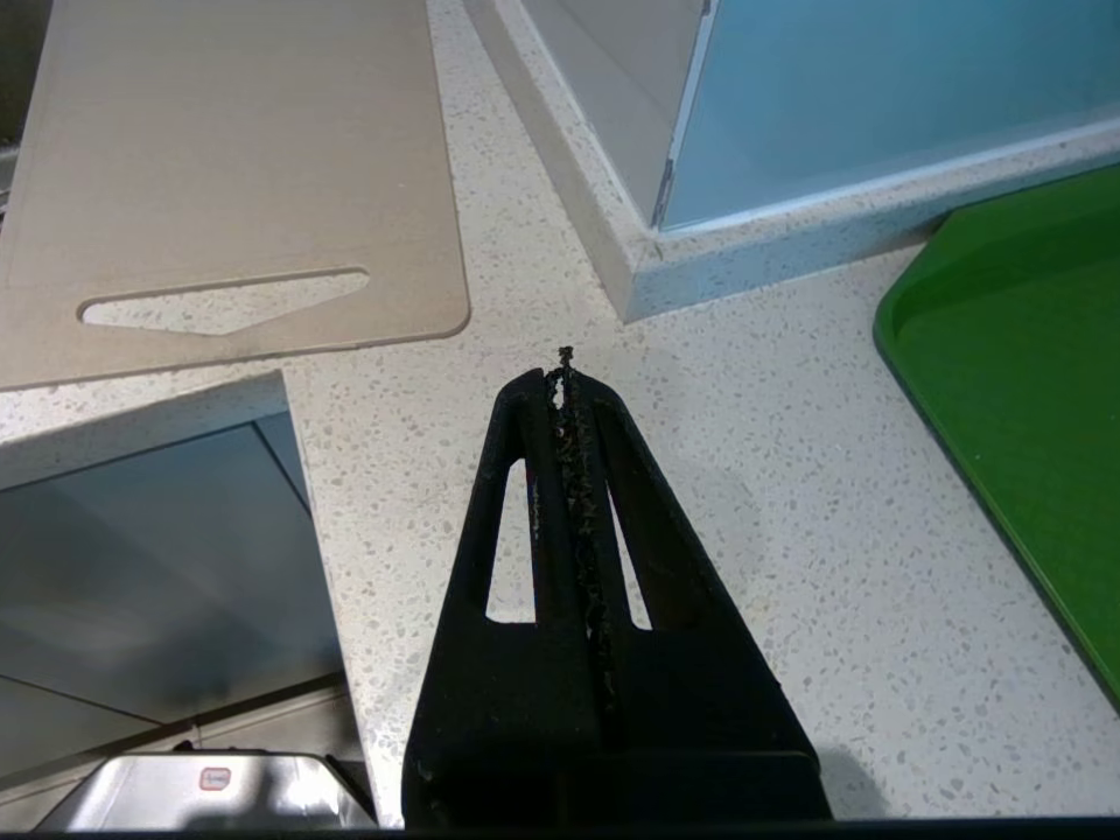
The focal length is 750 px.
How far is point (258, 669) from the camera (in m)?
0.77
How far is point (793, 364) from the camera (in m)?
0.34
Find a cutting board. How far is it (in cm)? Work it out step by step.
Position in the image: (225, 153)
Edge pixels: (10, 198), (446, 145)
Size in pixels = √((446 − 10)² + (198 − 145)²) = 439 px
True size ≈ 23.7 cm
Distance from the camera = focal length × true size ÷ size in pixels = 750 × 23.7 ÷ 439 = 40.5 cm
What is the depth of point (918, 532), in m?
0.30
